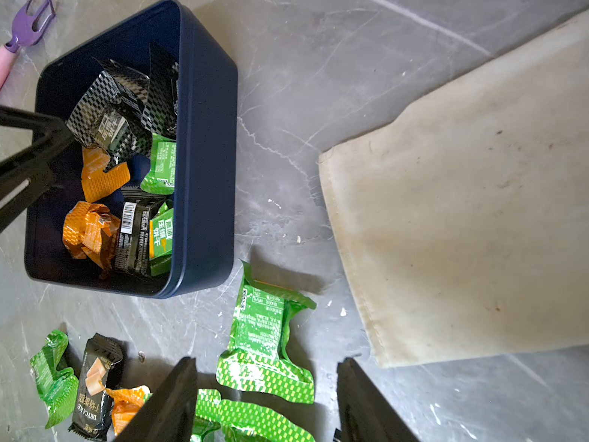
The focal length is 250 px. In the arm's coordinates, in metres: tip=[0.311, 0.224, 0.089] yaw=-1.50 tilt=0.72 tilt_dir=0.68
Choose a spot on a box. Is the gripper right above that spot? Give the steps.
Box: at (206, 156)
Spot straight below the gripper: (320, 320)
Offset right in the picture ≈ -0.066 m
Offset up in the picture ≈ 0.104 m
Picture right, in the arm's axes = (cos(yaw), sin(yaw)) = (cos(-1.50), sin(-1.50)) = (0.071, -0.997)
Picture up, in the arm's axes = (-sin(yaw), cos(yaw)) = (0.997, 0.071)
Move = offset right · picture right + offset up · picture up = -0.066 · (0.071, -0.997) + 0.104 · (0.997, 0.071) = (0.099, 0.073) m
Target = tip + move = (0.311, 0.224) + (0.099, 0.073) = (0.410, 0.297) m
Length of the move = √(0.099² + 0.073²) = 0.123 m
Lined up (within 0.02 m)? 0.123 ≥ 0.02, so no
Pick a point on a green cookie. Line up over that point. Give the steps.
Green cookie: at (265, 339)
Spot straight below the gripper: (320, 320)
Offset right in the picture ≈ -0.032 m
Offset up in the picture ≈ -0.011 m
Picture right, in the arm's axes = (cos(yaw), sin(yaw)) = (cos(-1.50), sin(-1.50)) = (0.071, -0.997)
Picture up, in the arm's axes = (-sin(yaw), cos(yaw)) = (0.997, 0.071)
Move = offset right · picture right + offset up · picture up = -0.032 · (0.071, -0.997) + (-0.011) · (0.997, 0.071) = (-0.013, 0.031) m
Target = tip + move = (0.311, 0.224) + (-0.013, 0.031) = (0.298, 0.255) m
Length of the move = √((-0.013)² + 0.031²) = 0.034 m
Lined up already (within 0.02 m)? 0.034 ≥ 0.02, so no
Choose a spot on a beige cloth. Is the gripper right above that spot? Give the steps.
Beige cloth: at (479, 195)
Spot straight below the gripper: (320, 320)
Offset right in the picture ≈ 0.086 m
Offset up in the picture ≈ 0.070 m
Picture right, in the arm's axes = (cos(yaw), sin(yaw)) = (cos(-1.50), sin(-1.50)) = (0.071, -0.997)
Picture up, in the arm's axes = (-sin(yaw), cos(yaw)) = (0.997, 0.071)
Move = offset right · picture right + offset up · picture up = 0.086 · (0.071, -0.997) + 0.070 · (0.997, 0.071) = (0.076, -0.081) m
Target = tip + move = (0.311, 0.224) + (0.076, -0.081) = (0.387, 0.143) m
Length of the move = √(0.076² + (-0.081)²) = 0.111 m
Lined up (within 0.02 m)? 0.111 ≥ 0.02, so no
